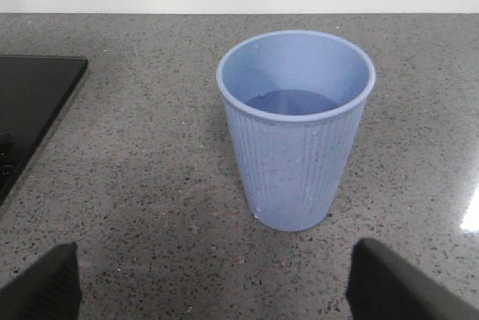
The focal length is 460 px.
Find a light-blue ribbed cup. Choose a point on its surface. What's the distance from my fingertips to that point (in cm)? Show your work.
Where the fingertips would meet: pixel (222, 274), depth ≈ 11.7 cm
Light-blue ribbed cup: pixel (292, 142), depth ≈ 22.7 cm
Ahead = object depth − fingertip depth = 22.7 − 11.7 = 11.0 cm
Right of the fingertips ≈ 3.5 cm
Down from the fingertips ≈ -3.5 cm
Straight-line distance = √(ahead² + right² + down²) = √(11.0² + 3.5² + (-3.5)²) = 12.1 cm
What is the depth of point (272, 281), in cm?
27.4
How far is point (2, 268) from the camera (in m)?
0.29
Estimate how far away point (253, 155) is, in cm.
24.9
